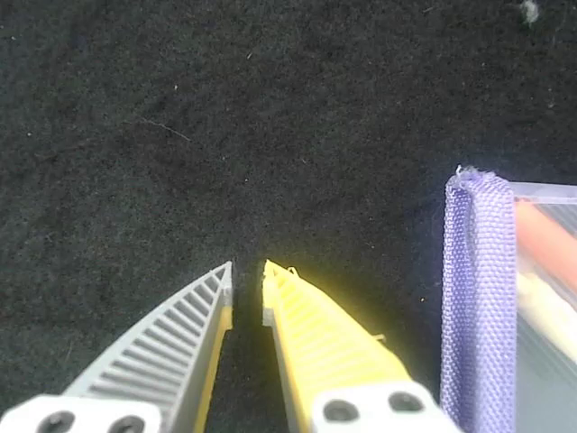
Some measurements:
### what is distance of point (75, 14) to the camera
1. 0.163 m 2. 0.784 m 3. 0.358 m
1

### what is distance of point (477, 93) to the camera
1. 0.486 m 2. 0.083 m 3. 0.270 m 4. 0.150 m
4

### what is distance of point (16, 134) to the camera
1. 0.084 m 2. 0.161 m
2

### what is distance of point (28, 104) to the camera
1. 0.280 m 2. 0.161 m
2

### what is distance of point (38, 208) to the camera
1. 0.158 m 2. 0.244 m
1

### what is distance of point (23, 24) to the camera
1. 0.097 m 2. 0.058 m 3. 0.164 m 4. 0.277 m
3

